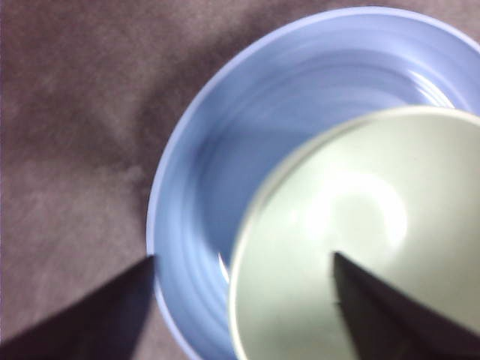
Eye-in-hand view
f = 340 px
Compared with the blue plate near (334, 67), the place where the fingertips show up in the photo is lower.
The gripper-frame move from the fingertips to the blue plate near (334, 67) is 1.6 inches to the right, 2.5 inches up and 2.6 inches forward.
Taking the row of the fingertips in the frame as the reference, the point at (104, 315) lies below it.
